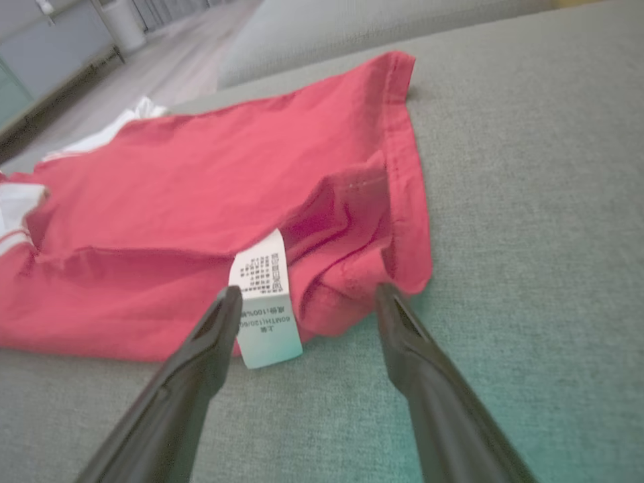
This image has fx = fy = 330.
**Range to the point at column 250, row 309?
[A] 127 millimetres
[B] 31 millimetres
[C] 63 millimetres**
A

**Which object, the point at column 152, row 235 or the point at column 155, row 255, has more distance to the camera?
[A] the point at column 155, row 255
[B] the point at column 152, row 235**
B

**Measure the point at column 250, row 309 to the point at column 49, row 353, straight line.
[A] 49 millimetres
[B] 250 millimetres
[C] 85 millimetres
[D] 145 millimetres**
D

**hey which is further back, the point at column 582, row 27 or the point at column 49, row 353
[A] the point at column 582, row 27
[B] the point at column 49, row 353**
A

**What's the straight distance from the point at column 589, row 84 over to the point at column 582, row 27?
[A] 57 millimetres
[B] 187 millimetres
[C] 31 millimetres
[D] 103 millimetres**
D

